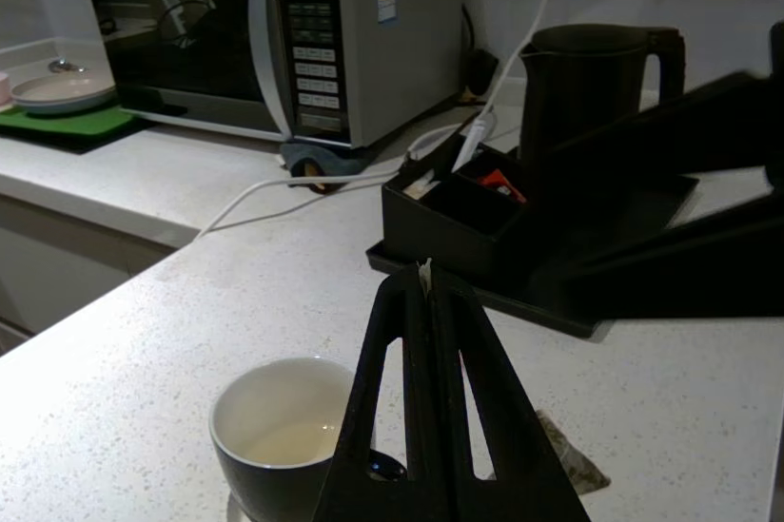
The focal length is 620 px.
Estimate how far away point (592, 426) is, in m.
0.455
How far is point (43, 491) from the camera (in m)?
0.439
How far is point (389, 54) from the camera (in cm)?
85.6
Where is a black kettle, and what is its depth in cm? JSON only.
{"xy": [583, 59], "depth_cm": 62.7}
